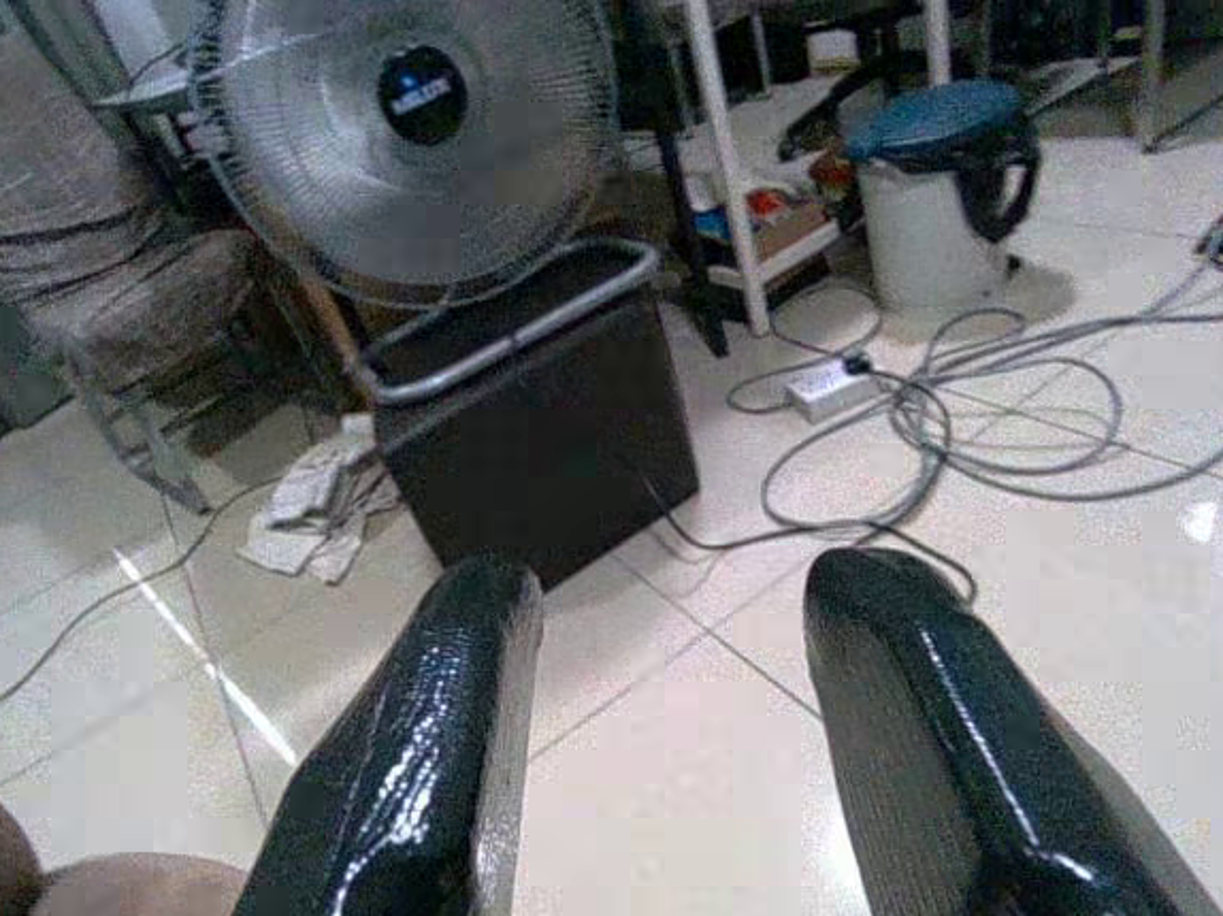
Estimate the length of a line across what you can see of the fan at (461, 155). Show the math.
Physical size ≈ 44.8 cm
Edge pixels: (207, 155), (614, 155)
Size in the image = 614 - 207 = 407 px
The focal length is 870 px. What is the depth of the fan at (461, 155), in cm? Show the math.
Distance = focal length * physical size / size in the image = 870 * 44.8 / 407 = 95.8 cm
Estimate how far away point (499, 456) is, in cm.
102.3
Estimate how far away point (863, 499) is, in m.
1.11
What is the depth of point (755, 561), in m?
1.08
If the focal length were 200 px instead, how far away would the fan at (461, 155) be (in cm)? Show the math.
Distance = focal length * physical size / size in the image = 200 * 44.8 / 407 = 22.0 cm
